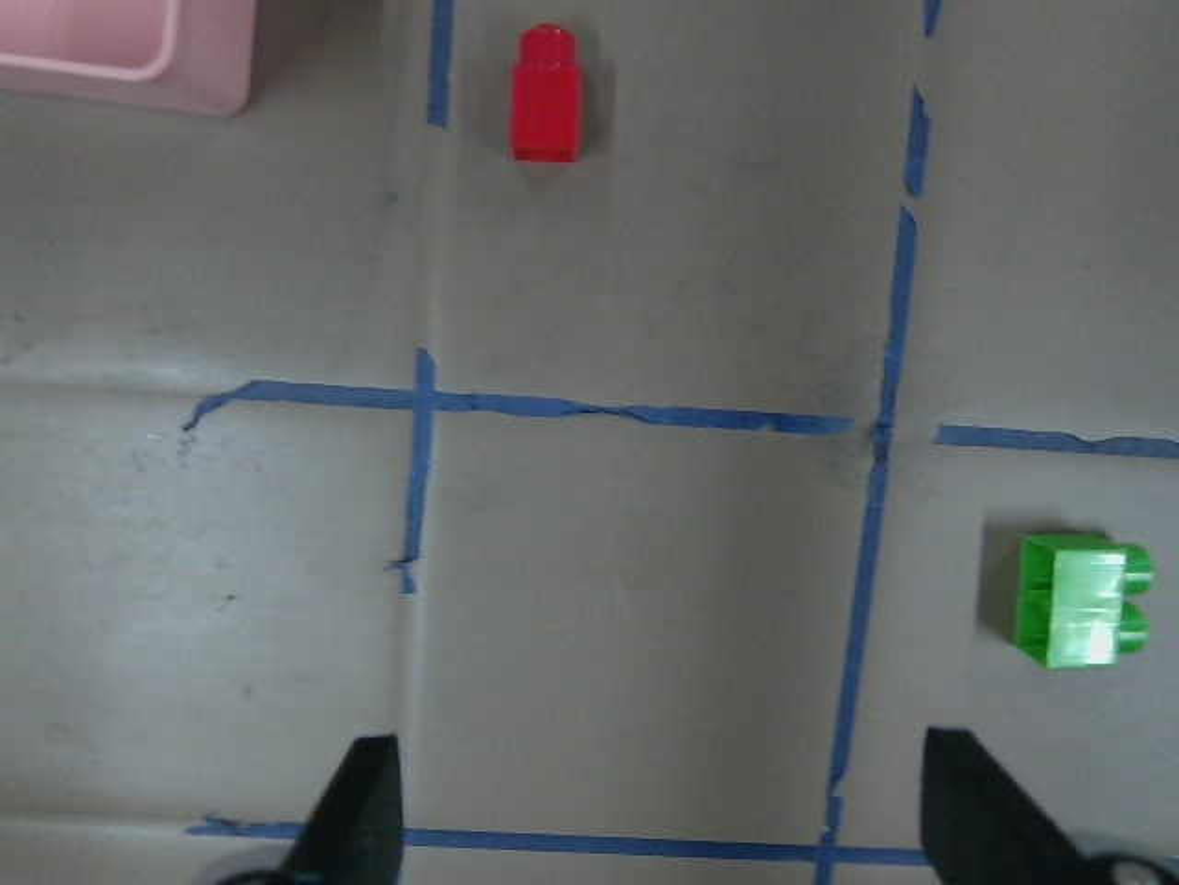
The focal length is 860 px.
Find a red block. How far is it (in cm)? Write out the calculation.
Position in the image: (546, 78)
Endpoints: (513, 93), (581, 93)
Apparent size = 581 - 513 = 68 px
Actual size ≈ 3.1 cm
Distance from the camera = focal length · actual size / apparent size = 860 · 3.1 / 68 = 39.2 cm
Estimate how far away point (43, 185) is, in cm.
41.6
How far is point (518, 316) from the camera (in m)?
0.43
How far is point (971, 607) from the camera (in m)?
0.46
